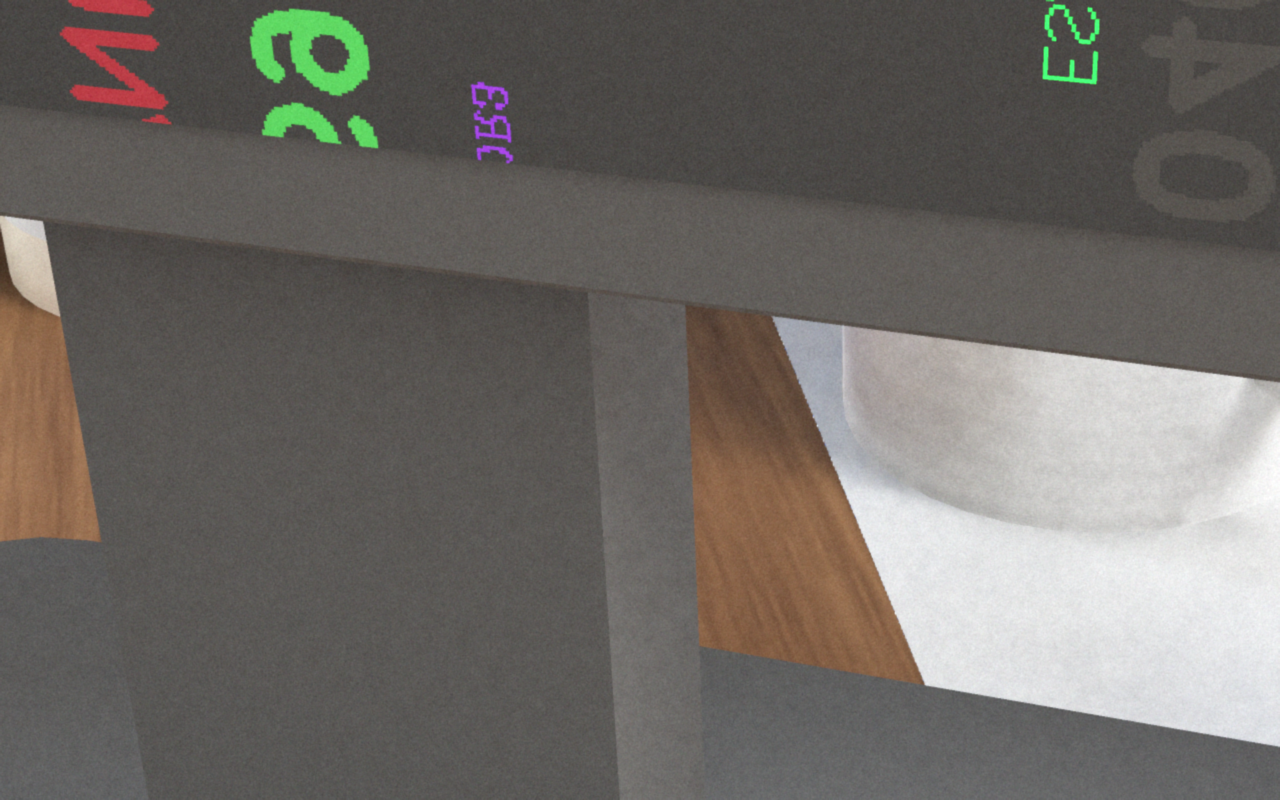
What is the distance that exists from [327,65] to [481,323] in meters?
0.03

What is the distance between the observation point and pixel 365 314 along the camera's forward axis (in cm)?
23.6

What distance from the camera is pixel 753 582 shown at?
14.71 inches

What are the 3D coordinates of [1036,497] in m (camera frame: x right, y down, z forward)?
(0.058, 0.014, 0.379)

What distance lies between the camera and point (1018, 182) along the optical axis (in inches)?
7.69

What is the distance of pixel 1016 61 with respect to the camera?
0.19 metres

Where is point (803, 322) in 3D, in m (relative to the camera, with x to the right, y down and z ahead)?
(0.028, -0.013, 0.439)

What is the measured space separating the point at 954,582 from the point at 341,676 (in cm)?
13.4

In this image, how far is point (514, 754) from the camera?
0.26m

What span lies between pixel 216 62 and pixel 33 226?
0.24m

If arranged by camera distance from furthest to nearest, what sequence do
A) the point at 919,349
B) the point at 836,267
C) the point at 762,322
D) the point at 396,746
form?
the point at 762,322, the point at 919,349, the point at 396,746, the point at 836,267

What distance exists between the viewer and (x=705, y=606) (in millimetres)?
369

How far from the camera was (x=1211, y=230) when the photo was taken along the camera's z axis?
7.56 inches

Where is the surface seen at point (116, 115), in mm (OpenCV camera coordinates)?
(-45, -24, 221)

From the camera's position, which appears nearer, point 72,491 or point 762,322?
point 72,491

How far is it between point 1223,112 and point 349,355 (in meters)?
0.09

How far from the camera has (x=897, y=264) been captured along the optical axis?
0.20 meters

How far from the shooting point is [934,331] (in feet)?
0.67

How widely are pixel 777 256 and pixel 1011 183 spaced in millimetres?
21

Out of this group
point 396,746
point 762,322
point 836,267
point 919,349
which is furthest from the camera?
point 762,322

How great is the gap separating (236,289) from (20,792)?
0.11m

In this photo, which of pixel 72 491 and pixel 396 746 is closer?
pixel 396 746
